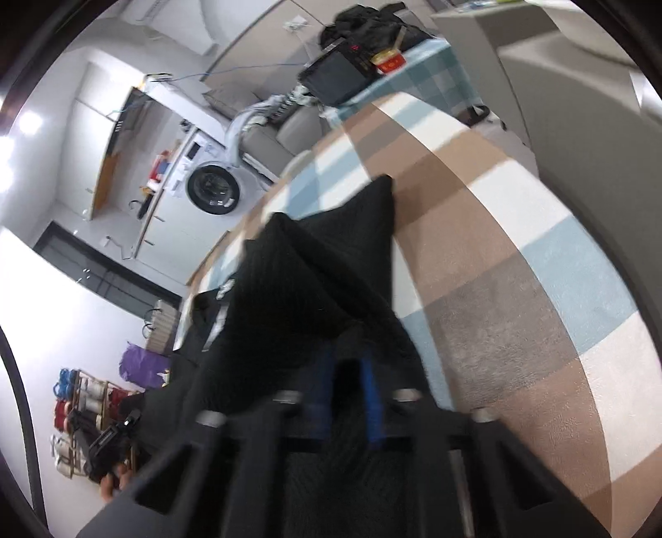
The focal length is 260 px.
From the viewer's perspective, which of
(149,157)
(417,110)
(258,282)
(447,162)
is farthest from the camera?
(149,157)

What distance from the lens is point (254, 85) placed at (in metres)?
1.84

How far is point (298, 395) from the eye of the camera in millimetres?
82

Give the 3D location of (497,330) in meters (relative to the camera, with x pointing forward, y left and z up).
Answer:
(0.109, -0.078, -0.022)

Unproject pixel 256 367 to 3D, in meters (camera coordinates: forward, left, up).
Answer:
(0.131, 0.047, -0.045)

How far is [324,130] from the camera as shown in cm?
149.6

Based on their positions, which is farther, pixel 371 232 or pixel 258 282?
pixel 371 232

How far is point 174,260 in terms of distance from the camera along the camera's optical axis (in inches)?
112.37

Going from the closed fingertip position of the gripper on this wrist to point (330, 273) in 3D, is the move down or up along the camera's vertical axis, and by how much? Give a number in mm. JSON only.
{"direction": "up", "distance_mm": 43}

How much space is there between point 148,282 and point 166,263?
0.43 metres

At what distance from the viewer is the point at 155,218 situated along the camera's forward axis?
91.46 inches

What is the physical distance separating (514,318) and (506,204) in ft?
0.24

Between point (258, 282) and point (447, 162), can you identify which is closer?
point (258, 282)

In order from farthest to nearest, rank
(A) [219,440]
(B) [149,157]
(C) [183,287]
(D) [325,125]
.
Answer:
(C) [183,287], (B) [149,157], (D) [325,125], (A) [219,440]

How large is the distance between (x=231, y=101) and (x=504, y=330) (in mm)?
2400

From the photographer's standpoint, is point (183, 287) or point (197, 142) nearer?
point (197, 142)

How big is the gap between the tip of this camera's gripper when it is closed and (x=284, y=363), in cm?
3.4

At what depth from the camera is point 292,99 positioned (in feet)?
4.88

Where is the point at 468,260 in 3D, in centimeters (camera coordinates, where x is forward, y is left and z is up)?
(13.6, -7.5, 1.5)

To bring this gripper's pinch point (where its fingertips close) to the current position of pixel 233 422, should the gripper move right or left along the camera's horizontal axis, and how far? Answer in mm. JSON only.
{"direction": "left", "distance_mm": 37}

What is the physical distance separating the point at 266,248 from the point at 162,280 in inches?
152.50

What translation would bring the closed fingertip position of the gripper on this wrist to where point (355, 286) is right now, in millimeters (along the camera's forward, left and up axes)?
(12, -7, 37)

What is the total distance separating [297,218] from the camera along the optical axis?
1.052ft

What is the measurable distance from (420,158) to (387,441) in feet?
0.74

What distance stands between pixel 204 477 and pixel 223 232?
289.8cm

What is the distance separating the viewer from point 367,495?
0.323ft

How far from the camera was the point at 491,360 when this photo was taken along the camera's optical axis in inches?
4.14
